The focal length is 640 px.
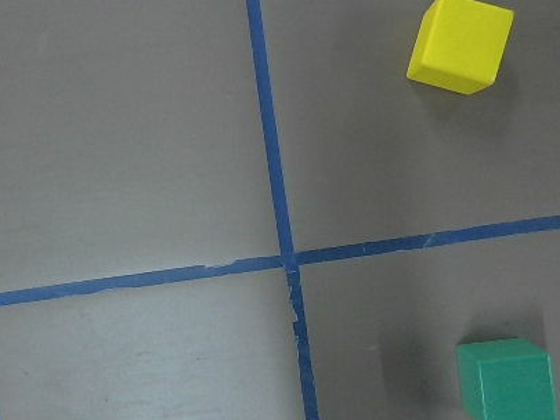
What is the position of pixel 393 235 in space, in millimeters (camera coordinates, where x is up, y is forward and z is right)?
(-19, 470, 82)

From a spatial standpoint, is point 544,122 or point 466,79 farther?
point 544,122

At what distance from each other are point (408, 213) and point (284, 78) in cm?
13.3

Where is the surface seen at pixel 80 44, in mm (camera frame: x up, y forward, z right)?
(120, 460, -144)

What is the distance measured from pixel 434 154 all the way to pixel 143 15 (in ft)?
0.76

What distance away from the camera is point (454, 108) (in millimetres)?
470

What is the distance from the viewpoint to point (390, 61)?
46.7cm

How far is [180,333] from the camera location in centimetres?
46.7

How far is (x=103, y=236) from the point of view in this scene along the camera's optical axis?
46.4cm

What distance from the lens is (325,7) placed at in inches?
18.31

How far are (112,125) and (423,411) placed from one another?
1.014 ft

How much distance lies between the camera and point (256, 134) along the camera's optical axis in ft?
1.53

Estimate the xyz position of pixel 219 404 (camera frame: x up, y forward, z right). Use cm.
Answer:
(-14.4, 46.9, -4.5)

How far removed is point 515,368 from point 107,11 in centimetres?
37.3

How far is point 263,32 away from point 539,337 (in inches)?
11.75

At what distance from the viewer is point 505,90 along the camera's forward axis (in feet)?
1.54

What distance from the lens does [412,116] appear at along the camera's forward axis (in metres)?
0.47

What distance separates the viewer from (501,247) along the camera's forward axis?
1.551ft

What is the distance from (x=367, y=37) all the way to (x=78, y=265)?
0.27 meters

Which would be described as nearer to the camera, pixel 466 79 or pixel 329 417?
pixel 466 79

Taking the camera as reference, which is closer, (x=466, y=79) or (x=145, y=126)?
(x=466, y=79)
